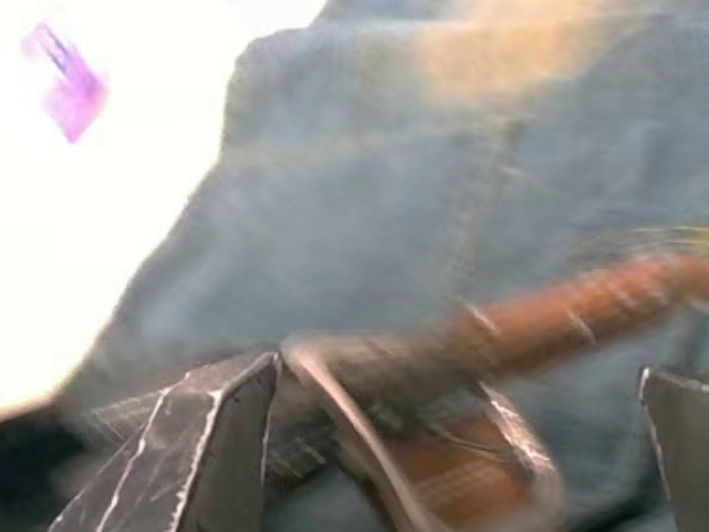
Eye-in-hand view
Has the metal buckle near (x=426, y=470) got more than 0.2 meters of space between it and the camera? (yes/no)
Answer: no
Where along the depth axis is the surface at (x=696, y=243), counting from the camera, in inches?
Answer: 8.1 inches
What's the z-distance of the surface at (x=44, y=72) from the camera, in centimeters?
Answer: 47.2 centimeters
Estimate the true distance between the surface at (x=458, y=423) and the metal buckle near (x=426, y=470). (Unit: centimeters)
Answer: 1.1 centimeters
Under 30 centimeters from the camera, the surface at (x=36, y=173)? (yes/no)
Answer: no
